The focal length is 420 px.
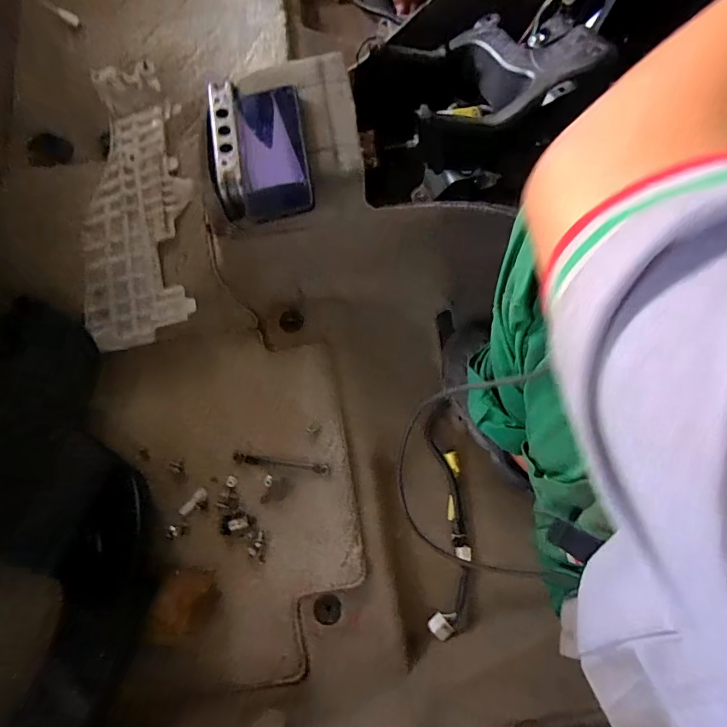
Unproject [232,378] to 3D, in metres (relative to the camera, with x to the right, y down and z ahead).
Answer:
(-0.192, 0.021, 0.615)

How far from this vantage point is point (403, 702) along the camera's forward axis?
0.475 meters

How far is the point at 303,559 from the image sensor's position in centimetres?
54.9

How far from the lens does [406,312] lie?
638 millimetres

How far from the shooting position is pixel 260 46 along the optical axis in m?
0.737

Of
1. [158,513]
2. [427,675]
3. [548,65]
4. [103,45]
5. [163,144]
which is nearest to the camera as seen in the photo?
[548,65]

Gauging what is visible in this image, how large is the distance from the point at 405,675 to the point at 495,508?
0.233 meters

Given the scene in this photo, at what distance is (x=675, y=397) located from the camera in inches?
4.29

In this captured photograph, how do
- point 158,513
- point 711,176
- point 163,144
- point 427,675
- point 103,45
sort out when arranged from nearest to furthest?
point 711,176, point 427,675, point 158,513, point 163,144, point 103,45

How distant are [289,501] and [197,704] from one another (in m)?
0.243

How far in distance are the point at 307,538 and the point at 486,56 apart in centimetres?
64.2

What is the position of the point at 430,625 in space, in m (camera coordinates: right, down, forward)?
(0.089, 0.347, 0.554)

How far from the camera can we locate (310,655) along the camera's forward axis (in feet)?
1.712

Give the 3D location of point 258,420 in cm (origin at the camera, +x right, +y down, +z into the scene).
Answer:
(-15.1, 8.2, 60.0)

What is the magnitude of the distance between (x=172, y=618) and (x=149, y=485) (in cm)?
16.8

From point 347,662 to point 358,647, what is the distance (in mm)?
20

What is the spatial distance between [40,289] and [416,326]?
54.0 centimetres

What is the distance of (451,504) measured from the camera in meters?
0.596

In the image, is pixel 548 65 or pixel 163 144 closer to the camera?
pixel 548 65

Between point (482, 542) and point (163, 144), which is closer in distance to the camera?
point (482, 542)

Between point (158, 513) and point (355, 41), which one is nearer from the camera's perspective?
point (158, 513)

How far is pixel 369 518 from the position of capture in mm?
572

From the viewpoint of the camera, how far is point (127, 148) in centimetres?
64.4
